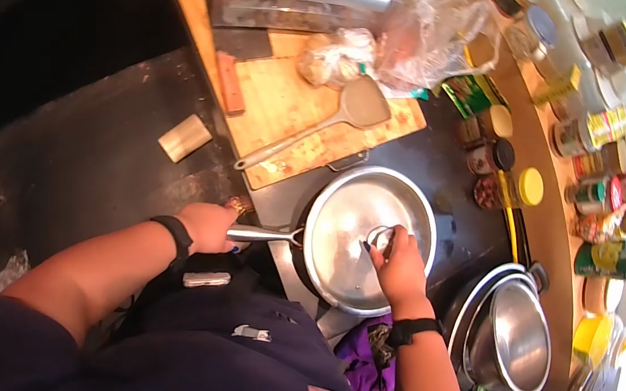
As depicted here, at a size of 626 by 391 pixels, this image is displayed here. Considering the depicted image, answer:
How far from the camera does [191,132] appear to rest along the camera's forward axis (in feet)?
4.09

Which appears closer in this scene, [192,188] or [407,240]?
[407,240]

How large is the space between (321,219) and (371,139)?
18.6 cm

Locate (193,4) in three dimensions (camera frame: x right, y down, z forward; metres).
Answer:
(-0.218, -0.386, 0.593)

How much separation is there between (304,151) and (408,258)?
268 millimetres

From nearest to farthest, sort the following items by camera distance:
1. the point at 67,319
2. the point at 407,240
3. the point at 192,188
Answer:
the point at 67,319 → the point at 407,240 → the point at 192,188

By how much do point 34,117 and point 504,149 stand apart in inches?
64.97

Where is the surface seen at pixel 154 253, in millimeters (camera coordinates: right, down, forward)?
(-164, 62, 333)

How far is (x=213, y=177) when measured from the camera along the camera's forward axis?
1302 millimetres

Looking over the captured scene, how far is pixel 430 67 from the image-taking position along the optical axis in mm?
621

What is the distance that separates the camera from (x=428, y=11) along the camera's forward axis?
561 millimetres

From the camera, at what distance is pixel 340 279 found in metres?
0.66

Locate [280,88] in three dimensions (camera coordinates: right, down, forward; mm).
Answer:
(-56, -200, 635)

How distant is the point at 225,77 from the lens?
0.58m

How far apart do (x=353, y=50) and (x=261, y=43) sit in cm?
18.2

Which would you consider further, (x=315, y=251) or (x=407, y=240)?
(x=315, y=251)

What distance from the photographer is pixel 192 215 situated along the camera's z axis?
1.466 feet

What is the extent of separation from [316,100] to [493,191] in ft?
1.44

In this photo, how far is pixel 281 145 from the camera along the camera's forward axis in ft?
2.05

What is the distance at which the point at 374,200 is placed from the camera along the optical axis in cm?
67.1

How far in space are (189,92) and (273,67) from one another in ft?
2.58

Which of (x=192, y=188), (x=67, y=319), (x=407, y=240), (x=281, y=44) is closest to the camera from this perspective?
(x=67, y=319)
